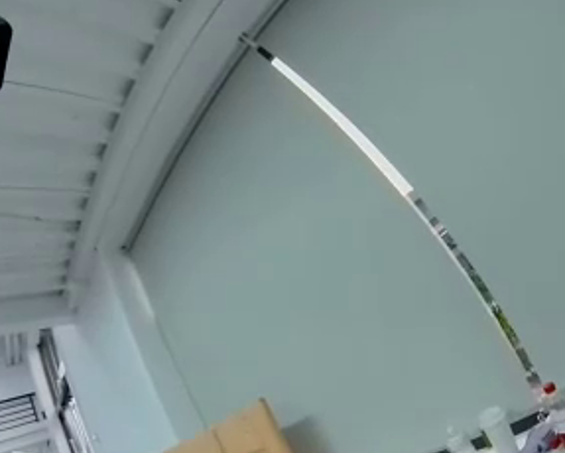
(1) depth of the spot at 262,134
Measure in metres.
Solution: 1.626
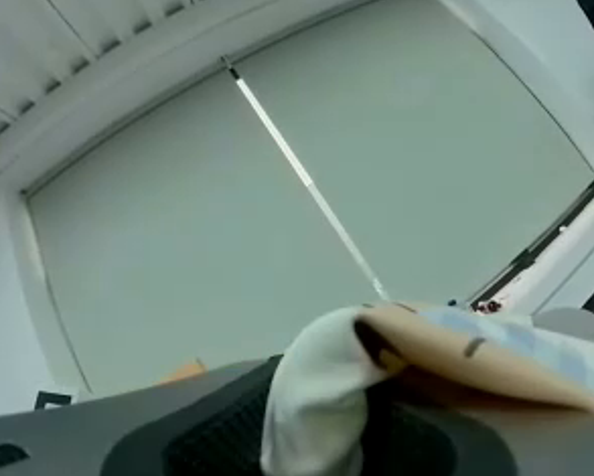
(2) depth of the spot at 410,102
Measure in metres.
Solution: 1.877
